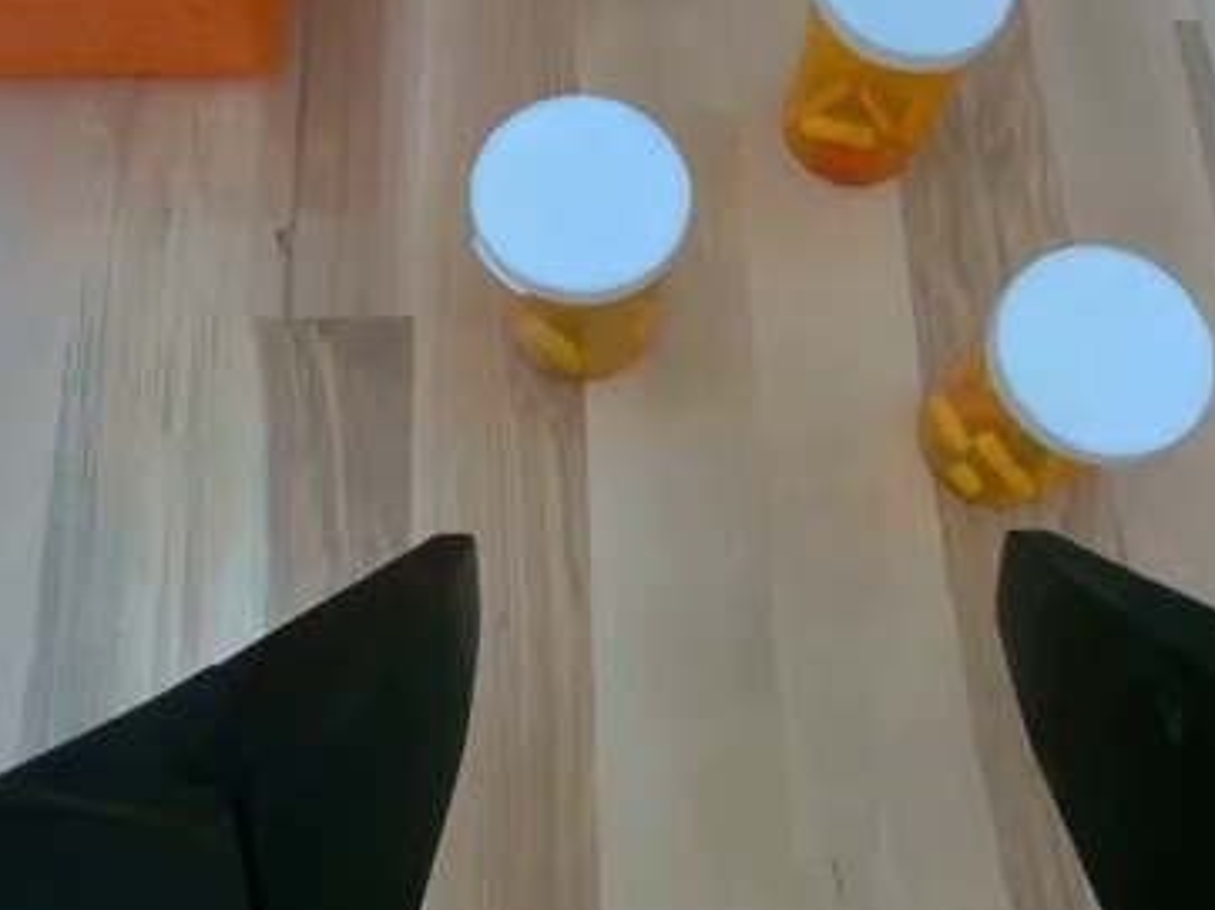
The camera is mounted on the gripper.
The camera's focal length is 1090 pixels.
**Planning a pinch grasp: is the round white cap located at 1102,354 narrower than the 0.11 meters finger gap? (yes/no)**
Yes.

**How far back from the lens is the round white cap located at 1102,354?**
~215 millimeters.

